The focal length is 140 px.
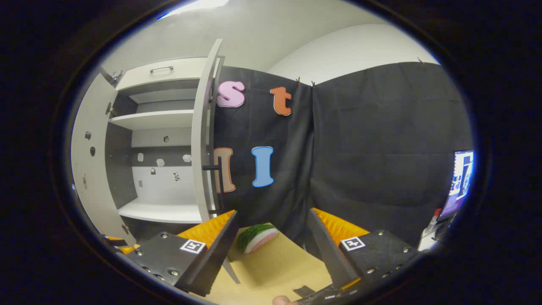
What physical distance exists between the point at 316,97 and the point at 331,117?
29.9 cm

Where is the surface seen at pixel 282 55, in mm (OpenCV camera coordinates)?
(206, -1969, 1755)

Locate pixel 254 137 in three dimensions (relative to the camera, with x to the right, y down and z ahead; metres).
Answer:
(-0.110, -0.134, 0.905)

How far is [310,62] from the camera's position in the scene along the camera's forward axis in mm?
1329

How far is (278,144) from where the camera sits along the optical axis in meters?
0.986

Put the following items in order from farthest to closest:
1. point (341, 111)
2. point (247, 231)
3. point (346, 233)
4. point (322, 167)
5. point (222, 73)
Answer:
point (322, 167) > point (341, 111) > point (222, 73) > point (247, 231) > point (346, 233)

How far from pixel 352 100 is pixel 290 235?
1.412m

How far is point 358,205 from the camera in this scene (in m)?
0.710

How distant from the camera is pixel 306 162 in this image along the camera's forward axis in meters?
1.069

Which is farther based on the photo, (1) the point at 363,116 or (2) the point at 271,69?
(2) the point at 271,69

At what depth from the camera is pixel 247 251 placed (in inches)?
22.28

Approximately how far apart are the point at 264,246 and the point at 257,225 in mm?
162

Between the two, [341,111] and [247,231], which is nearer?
[247,231]

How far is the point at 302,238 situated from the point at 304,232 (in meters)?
0.087

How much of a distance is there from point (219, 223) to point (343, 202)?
3.114 feet

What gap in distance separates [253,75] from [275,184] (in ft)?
3.269

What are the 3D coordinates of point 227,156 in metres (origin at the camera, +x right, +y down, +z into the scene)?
(-0.275, 0.009, 0.835)

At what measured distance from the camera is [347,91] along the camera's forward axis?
2.619 ft

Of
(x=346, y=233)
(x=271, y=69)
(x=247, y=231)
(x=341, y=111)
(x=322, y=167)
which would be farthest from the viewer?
(x=271, y=69)

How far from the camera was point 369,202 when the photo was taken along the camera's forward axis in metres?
0.646

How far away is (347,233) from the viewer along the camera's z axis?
8.2cm

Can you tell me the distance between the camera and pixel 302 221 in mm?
1111

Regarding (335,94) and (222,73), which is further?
(335,94)
